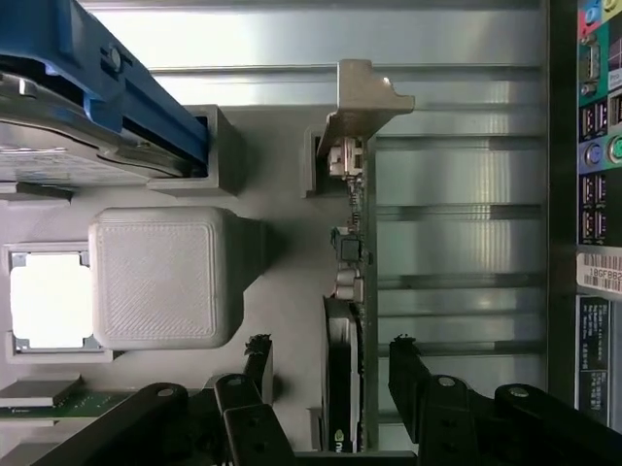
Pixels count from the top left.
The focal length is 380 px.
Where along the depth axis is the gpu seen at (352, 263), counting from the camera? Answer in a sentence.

The depth is 147 mm.

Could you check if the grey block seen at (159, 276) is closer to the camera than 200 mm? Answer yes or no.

yes

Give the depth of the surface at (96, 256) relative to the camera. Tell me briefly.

Maybe 74 mm.

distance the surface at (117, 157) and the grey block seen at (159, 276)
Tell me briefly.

Around 71 mm, point to point.

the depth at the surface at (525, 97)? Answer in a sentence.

That's 213 mm.

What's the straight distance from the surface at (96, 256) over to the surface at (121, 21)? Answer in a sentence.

It's about 202 mm.

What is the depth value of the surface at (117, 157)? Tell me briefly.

Roughly 125 mm from the viewpoint.

